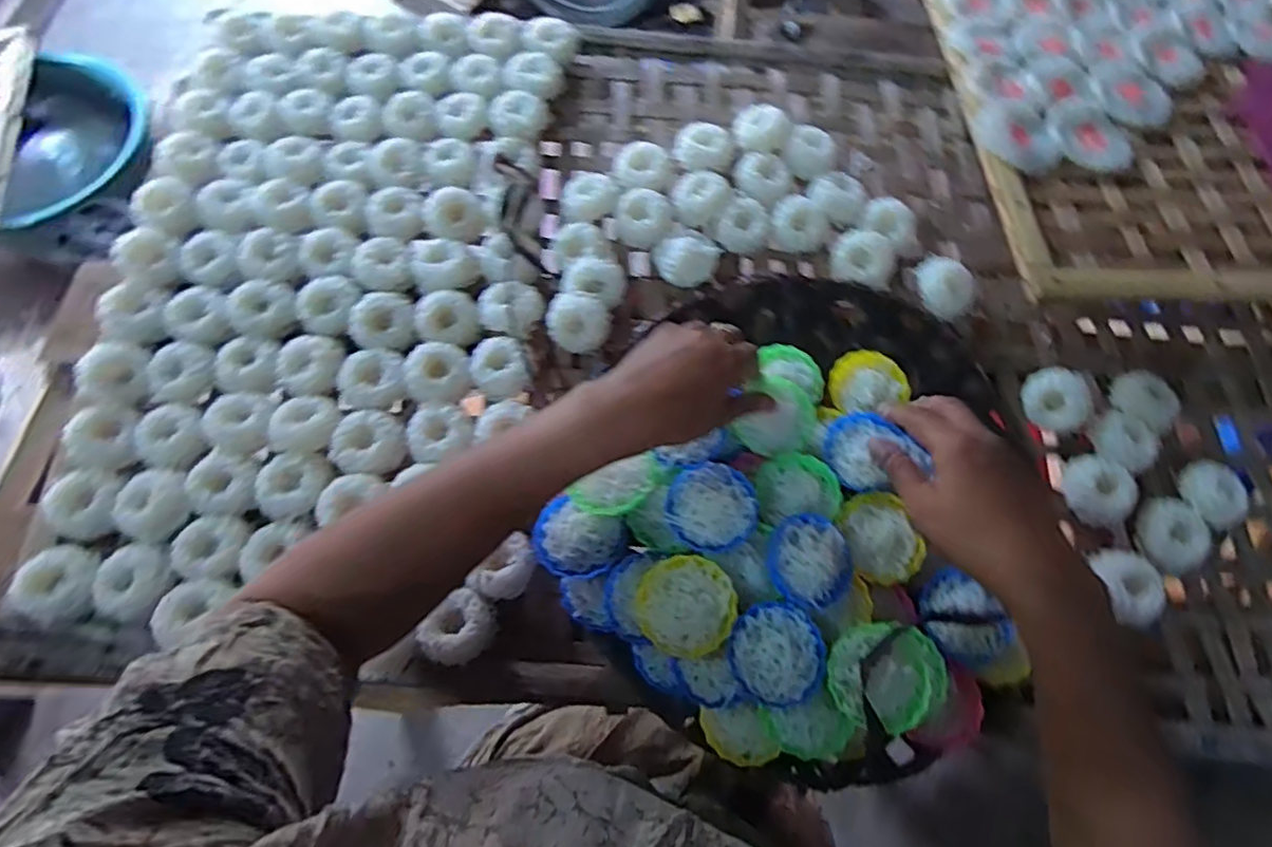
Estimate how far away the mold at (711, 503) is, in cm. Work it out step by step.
Opposite edges: (664, 508), (758, 508)
Actual size ≈ 6.3 cm
Size in the image = 758 - 664 = 94 px
Focal length ≈ 640 px
Depth = focal length * actual size / size in the image = 640 * 6.3 / 94 = 42.9 cm
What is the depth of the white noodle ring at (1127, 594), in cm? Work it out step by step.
Opposite edges: (1106, 549), (1147, 629)
Actual size ≈ 6.8 cm
Size in the image = sqrt((1147 - 1106)^2 + (629 - 549)^2) = 90 px
Depth = focal length * actual size / size in the image = 640 * 6.8 / 90 = 48.4 cm
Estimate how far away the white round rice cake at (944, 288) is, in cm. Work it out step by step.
Opposite edges: (944, 256), (945, 320)
Actual size ≈ 5.6 cm
Size in the image = sqrt((945 - 944)^2 + (320 - 256)^2) = 64 px
Depth = focal length * actual size / size in the image = 640 * 5.6 / 64 = 56.0 cm
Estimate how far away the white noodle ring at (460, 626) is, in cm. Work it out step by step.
Opposite edges: (429, 659), (489, 602)
Actual size ≈ 5.8 cm
Size in the image = sqrt((489 - 429)^2 + (659 - 602)^2) = 83 px
Depth = focal length * actual size / size in the image = 640 * 5.8 / 83 = 44.7 cm
